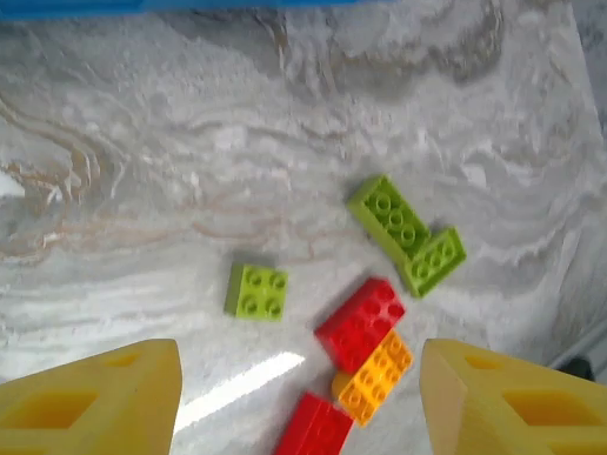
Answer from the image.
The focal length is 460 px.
Q1. To stop the green brick at (255, 296) from being pushed sideways into the small green lego at (444, 252), which side of the green brick at (255, 296) should a stopper go on, right or left, as the camera sees it?
A) right
B) left
A1. A)

Q2. After a horizontal flip of the picture, which one should I tell a viewer is the leftmost, the small green lego at (444, 252) or the green brick at (255, 296)?
A) the small green lego
B) the green brick
A2. A)

